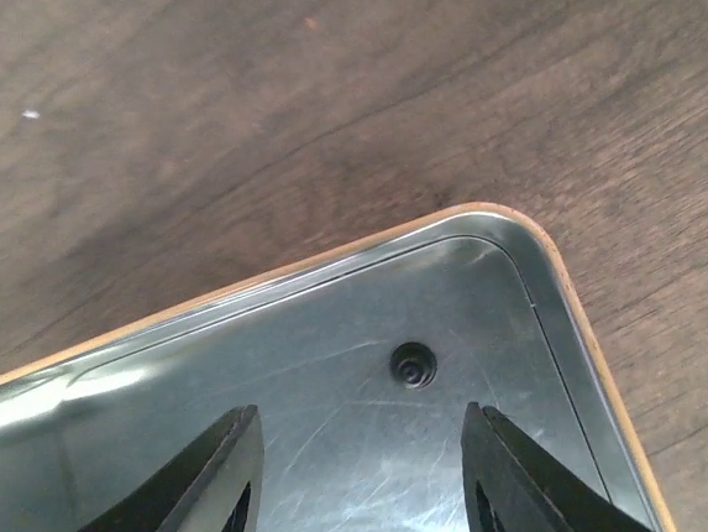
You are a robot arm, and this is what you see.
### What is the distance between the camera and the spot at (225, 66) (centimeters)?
19.3 centimeters

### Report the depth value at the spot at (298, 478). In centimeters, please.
17.2 centimeters

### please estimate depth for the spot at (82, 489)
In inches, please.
7.3 inches

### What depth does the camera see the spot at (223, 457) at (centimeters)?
7.4 centimeters

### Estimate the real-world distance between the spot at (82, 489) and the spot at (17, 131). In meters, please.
0.151 meters

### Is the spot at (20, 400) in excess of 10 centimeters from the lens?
Yes

